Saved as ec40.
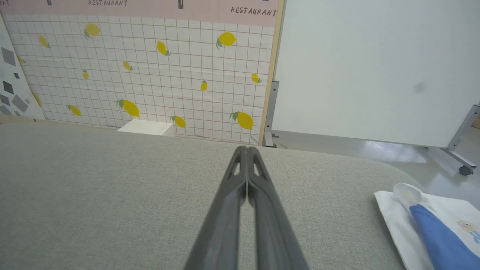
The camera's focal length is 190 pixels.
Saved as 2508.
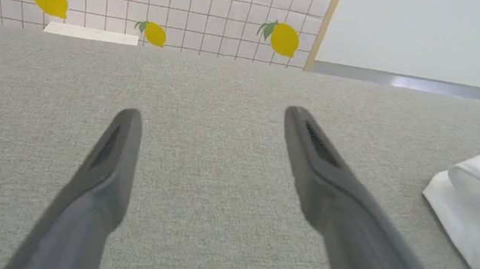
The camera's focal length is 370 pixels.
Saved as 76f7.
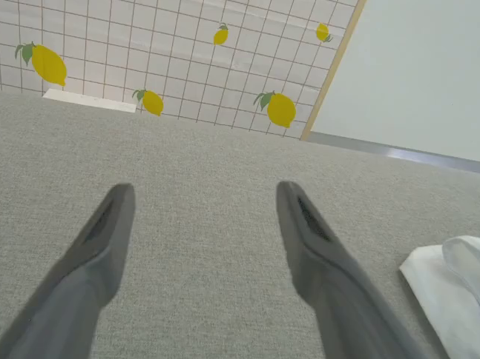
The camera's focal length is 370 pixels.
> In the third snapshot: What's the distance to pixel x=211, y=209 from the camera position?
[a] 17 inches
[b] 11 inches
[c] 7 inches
b
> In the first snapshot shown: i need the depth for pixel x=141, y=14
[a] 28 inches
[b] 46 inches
a
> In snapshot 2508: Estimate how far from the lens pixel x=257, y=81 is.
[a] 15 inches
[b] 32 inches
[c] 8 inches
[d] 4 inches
a
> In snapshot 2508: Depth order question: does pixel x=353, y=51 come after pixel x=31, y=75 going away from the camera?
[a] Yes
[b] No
a
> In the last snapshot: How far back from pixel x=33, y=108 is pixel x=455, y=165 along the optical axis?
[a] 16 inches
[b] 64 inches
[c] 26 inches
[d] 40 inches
d
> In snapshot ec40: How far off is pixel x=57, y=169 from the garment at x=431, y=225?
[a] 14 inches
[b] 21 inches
b
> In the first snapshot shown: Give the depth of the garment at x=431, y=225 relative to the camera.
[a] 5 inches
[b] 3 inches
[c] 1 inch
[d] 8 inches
d
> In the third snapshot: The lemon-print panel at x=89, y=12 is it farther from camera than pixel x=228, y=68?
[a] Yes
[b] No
b
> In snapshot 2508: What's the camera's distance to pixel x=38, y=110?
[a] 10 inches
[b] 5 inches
a
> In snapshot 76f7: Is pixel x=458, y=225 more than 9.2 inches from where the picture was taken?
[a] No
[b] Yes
b
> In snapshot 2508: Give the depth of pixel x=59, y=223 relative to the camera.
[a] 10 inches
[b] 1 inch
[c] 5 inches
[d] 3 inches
d
